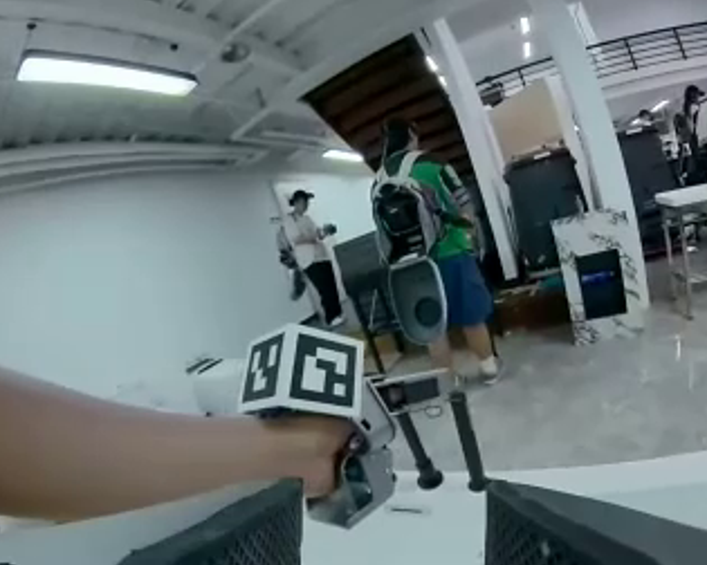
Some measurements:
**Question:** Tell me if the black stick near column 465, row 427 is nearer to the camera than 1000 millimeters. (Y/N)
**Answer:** Y

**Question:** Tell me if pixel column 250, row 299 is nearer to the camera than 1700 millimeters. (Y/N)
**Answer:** N

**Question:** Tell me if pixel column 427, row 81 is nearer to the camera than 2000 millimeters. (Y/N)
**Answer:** N

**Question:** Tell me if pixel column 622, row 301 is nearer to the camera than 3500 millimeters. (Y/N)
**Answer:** Y

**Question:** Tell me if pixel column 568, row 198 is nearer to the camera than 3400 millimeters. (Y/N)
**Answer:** Y

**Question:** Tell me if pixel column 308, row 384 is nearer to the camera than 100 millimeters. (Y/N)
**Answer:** N

